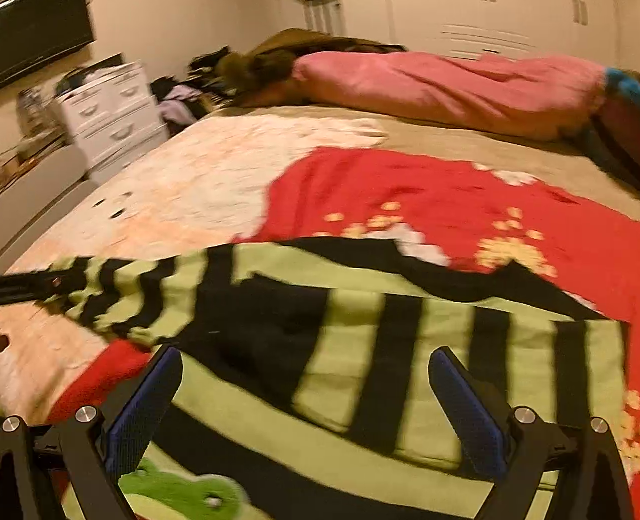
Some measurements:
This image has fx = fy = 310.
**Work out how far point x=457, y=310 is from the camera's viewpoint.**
25.5 cm.

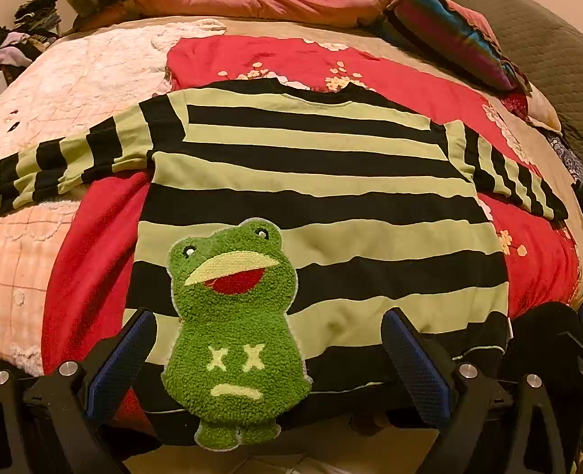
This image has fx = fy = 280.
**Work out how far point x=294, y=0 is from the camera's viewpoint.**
63.4 cm.

